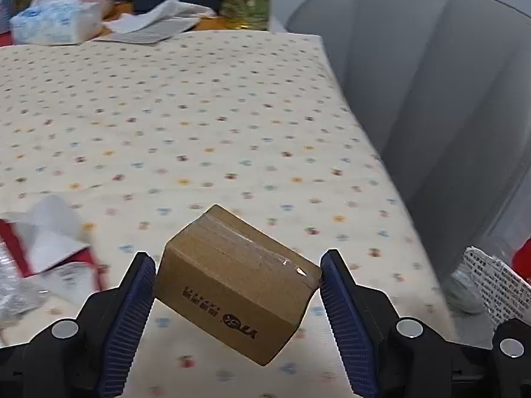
Prompt: I'd like to know the width of the small cardboard box. Tell me briefly.
Response: Maybe 45 mm.

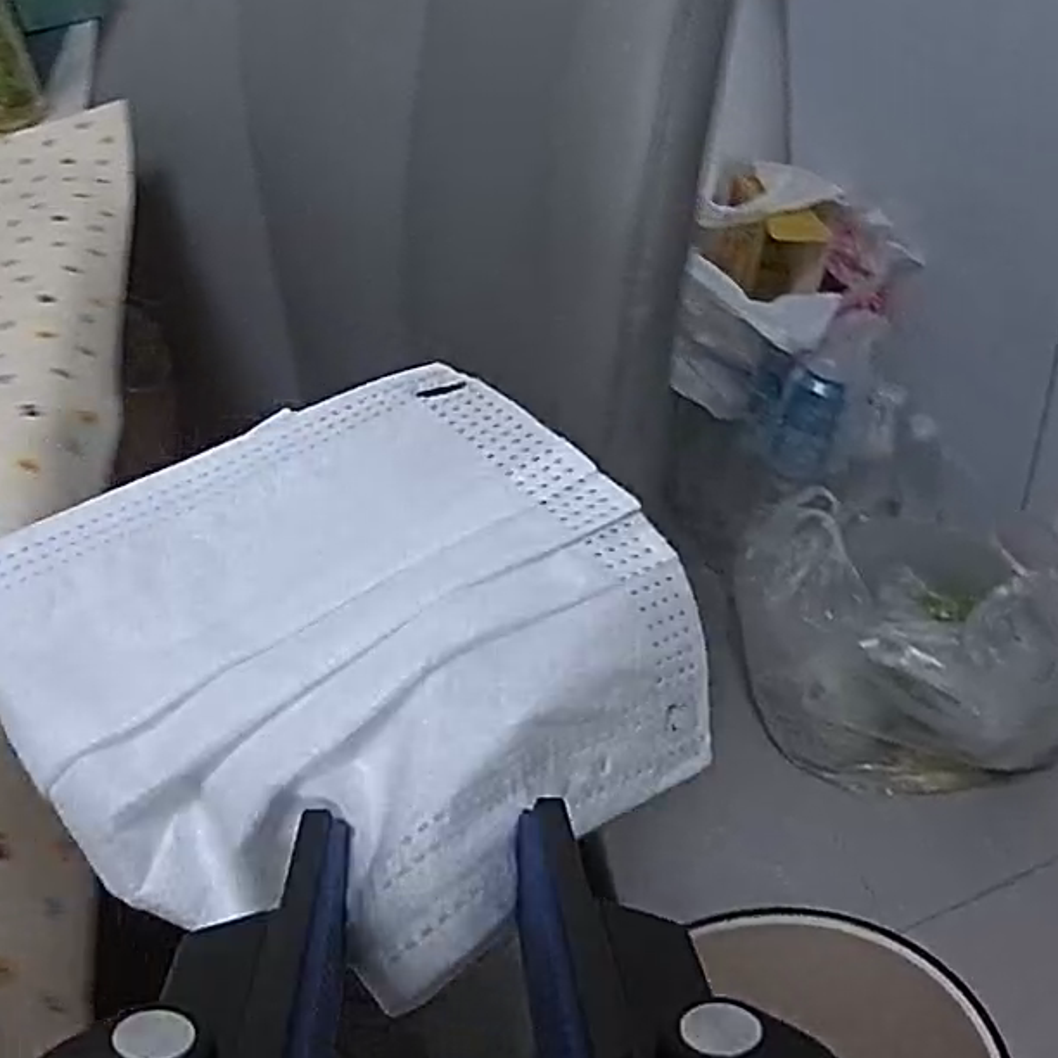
Prompt: I'd like to know the width of the white face mask. Tell me briefly.
Response: Maybe 93 mm.

